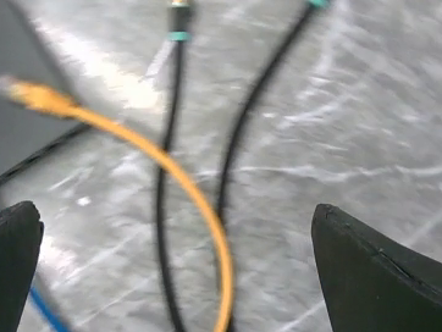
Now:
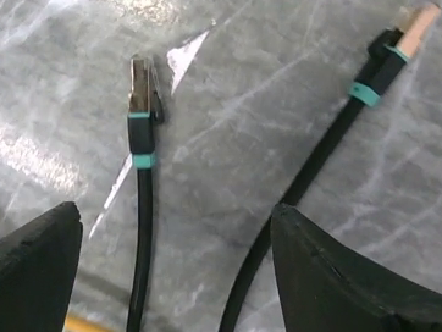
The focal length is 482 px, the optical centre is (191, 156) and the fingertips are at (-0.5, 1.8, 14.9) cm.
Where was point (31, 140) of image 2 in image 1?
[105, 29]
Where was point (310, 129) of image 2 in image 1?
[283, 28]
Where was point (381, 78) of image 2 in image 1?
out of view
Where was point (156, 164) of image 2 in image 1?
[186, 43]
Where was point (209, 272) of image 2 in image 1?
[217, 122]
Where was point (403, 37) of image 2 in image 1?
out of view
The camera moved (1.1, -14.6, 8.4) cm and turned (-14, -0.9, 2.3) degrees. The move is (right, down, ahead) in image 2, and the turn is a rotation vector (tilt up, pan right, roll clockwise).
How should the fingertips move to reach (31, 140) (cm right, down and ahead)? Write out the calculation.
Match in image 1: (105, 29)
Lens distortion: small
With the camera's turn undone = (105, 29) rotated by (14, 0.9, -2.3) degrees = (96, -104)
Parallax in y = -104 − 140 = -244 px
Pixels from centre = -104 − 156 = -260 px
Depth = (focal length × move down − pixels from centre × move ahead) / parallax = (482 × (-14.6) − (-260) × 8.4) / (-244) = (-7037.2 − (-2184)) / (-244) = -4853.2 / (-244) = 19.9 cm
Right of the camera = (x − centre x) × depth / focal length = (31 − 191) × 19.9 / 482 = -6.6 cm
Down from the camera = (y − centre y) × depth / focal length = (140 − 156) × 19.9 / 482 = -0.7 cm
From the fingertips = (right, down, depth) − fingertips = (-6.6, -0.7, 19.9) − (-0.5, 1.8, 14.9) = (-6.1, -2.5, 5.0) cm
Between the fingers? no
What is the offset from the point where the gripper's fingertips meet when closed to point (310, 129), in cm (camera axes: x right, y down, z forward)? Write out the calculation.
Match in image 1: (283, 28)
Lens distortion: small
With the camera's turn undone = (283, 28) rotated by (14, 0.9, -2.3) degrees = (293, -115)
Parallax in y = -115 − 129 = -244 px
Pixels from centre = -115 − 156 = -271 px
Depth = (focal length × move down − pixels from centre × move ahead) / parallax = (482 × (-14.6) − (-271) × 8.4) / (-244) = (-7037.2 − (-2276.4)) / (-244) = -4760.8 / (-244) = 19.5 cm
Right of the camera = (x − centre x) × depth / focal length = (310 − 191) × 19.5 / 482 = 4.8 cm
Down from the camera = (y − centre y) × depth / focal length = (129 − 156) × 19.5 / 482 = -1.1 cm
From the fingertips = (right, down, depth) − fingertips = (4.8, -1.1, 19.5) − (-0.5, 1.8, 14.9) = (5.3, -2.9, 4.6) cm
Between the fingers? no
